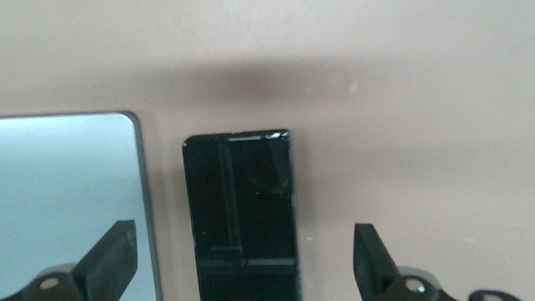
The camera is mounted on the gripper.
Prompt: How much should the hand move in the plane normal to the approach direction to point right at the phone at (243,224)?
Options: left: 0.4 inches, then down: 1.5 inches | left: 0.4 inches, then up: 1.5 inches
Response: left: 0.4 inches, then down: 1.5 inches

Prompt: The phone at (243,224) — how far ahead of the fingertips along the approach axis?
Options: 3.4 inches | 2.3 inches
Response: 3.4 inches

